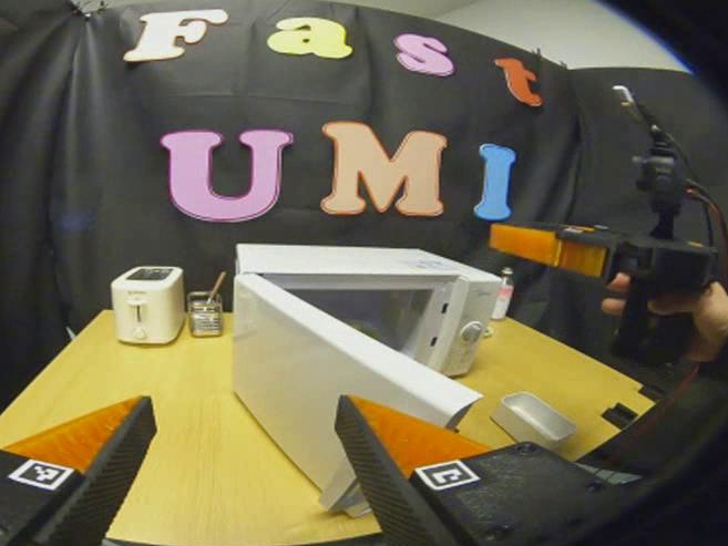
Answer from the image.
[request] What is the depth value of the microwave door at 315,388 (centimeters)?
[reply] 30.6 cm
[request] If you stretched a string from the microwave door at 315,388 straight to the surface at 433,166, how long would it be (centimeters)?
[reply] 83.3 cm
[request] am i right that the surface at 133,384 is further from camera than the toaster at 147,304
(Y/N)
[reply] N
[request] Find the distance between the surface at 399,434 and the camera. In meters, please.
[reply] 0.120 m
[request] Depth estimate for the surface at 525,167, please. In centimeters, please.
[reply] 105.2 cm
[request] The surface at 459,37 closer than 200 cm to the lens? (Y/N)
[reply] Y
